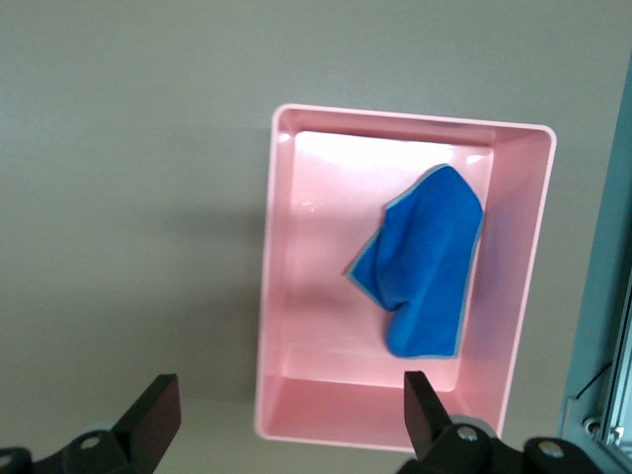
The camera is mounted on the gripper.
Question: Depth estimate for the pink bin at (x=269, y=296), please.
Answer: It's about 371 mm away.

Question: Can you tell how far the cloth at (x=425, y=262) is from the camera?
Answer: Depth: 384 mm.

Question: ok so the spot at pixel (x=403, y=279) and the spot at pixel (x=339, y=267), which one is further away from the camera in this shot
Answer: The farther one is the spot at pixel (x=339, y=267).

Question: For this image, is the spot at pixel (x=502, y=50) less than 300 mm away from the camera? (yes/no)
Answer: No.

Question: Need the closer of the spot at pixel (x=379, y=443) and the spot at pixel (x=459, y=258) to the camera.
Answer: Going with the spot at pixel (x=379, y=443).

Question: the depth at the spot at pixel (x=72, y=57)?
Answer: Depth: 419 mm.

